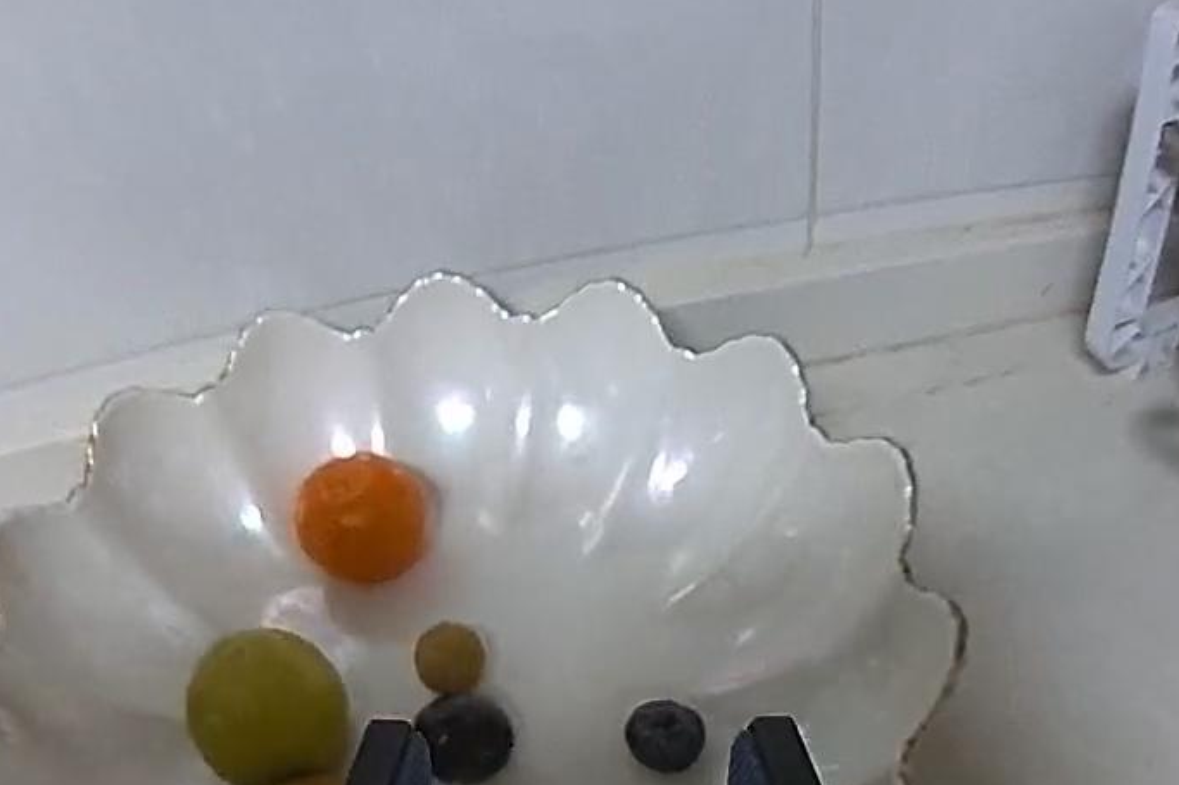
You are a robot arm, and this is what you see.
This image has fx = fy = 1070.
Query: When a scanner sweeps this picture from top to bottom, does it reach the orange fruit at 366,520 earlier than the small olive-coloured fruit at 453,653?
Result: yes
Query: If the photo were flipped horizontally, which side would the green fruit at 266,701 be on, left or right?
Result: right
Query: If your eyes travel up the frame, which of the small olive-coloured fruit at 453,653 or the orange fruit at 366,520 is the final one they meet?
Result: the orange fruit
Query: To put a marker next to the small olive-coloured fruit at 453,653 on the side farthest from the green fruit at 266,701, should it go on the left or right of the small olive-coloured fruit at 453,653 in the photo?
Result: right
